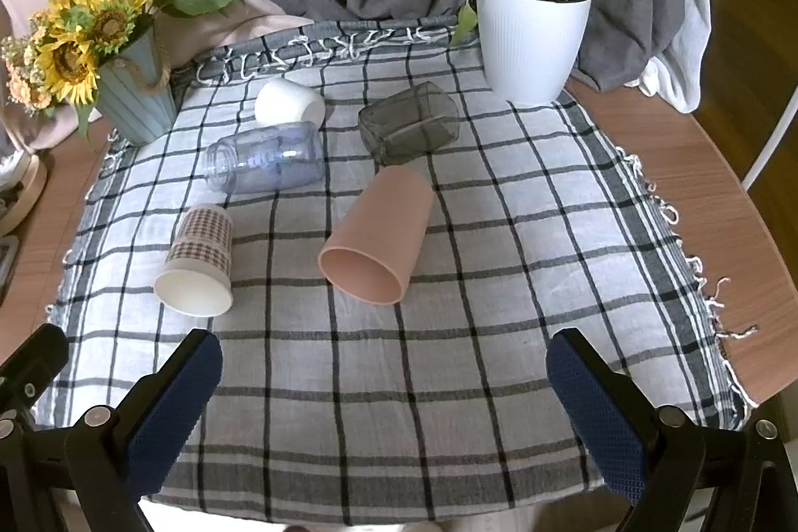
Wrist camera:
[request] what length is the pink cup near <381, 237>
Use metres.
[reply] 0.122 m
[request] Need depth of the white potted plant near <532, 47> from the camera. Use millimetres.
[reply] 393 mm
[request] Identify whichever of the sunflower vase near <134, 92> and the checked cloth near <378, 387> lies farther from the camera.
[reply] The sunflower vase
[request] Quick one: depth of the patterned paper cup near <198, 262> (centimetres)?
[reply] 30.4 cm
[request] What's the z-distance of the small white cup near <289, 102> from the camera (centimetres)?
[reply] 42.9 cm
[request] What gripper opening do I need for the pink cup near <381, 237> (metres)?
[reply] 0.065 m
